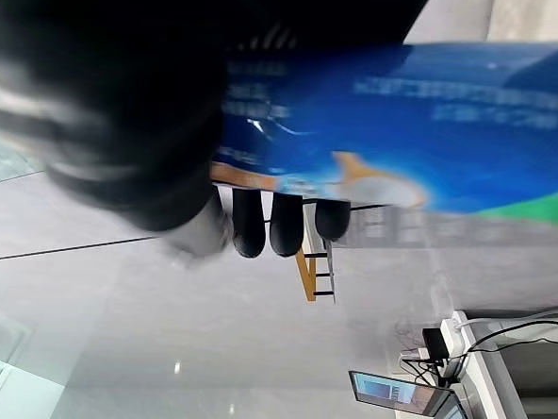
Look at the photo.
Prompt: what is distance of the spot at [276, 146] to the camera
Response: It's 8.5 centimetres away.

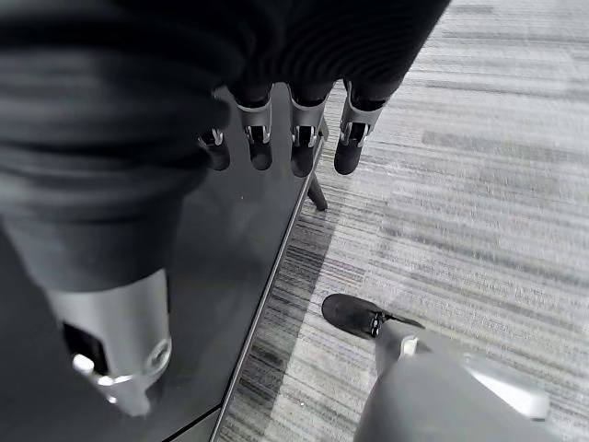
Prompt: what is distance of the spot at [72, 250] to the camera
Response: It's 6.0 centimetres away.

